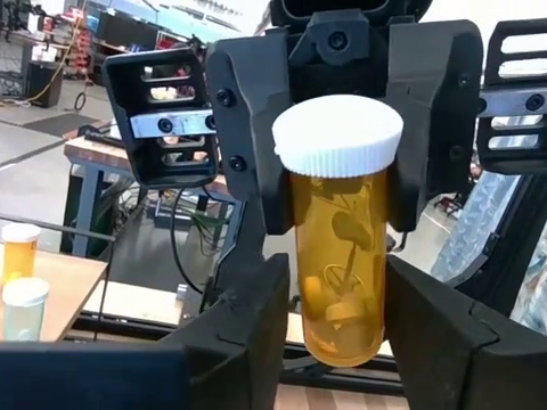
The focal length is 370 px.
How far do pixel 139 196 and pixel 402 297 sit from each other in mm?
2662

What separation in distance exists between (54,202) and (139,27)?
3341mm

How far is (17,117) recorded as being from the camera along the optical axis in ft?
14.74

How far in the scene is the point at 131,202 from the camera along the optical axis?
2.54m

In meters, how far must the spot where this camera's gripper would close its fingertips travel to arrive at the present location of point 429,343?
0.04

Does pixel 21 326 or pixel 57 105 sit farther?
pixel 57 105

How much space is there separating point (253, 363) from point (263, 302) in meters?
0.02

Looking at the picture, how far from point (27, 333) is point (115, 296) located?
0.35 metres

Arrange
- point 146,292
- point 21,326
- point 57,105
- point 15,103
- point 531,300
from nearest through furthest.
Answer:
1. point 21,326
2. point 146,292
3. point 531,300
4. point 15,103
5. point 57,105

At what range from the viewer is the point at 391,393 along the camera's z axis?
572mm

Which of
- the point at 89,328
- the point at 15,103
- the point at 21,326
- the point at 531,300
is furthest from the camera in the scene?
the point at 15,103

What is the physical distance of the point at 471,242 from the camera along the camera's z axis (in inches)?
117.40

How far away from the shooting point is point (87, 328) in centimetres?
53.4

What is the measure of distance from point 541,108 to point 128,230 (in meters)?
2.60

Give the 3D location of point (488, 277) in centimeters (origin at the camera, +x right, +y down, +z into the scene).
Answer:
(31.5, 10.6, 51.3)

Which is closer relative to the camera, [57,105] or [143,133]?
[143,133]

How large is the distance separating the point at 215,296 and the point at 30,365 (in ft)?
1.55

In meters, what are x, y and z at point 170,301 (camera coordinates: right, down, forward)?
(-0.178, 0.168, 0.658)

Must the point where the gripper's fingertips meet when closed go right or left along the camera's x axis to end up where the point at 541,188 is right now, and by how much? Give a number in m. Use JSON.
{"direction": "right", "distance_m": 0.352}

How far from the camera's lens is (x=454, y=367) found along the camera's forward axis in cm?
6.2

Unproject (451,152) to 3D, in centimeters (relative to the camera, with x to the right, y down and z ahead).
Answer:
(7.1, -2.1, 14.1)

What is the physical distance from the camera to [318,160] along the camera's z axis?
8.3 cm

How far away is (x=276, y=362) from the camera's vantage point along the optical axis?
0.269 feet

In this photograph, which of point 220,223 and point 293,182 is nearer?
point 293,182

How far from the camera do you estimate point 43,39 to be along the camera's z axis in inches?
202.97

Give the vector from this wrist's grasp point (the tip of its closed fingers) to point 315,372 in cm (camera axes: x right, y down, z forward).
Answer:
(4.3, 23.2, 43.9)

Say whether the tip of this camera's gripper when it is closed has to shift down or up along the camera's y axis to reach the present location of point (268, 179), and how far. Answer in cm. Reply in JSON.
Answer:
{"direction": "up", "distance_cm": 2.6}
